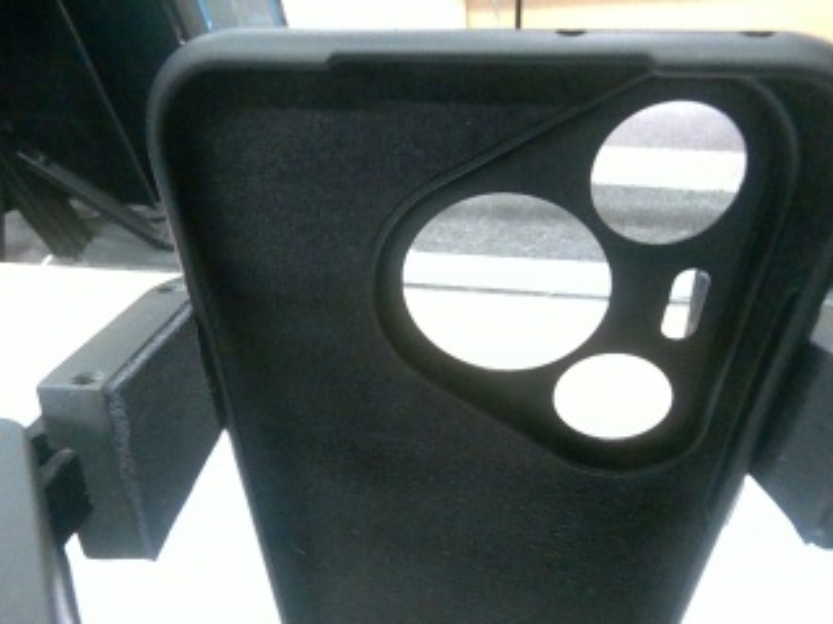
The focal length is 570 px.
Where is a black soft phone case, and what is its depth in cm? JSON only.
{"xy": [449, 513], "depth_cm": 9.4}
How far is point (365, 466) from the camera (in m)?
0.09
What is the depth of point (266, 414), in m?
0.09
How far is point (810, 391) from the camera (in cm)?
7.5
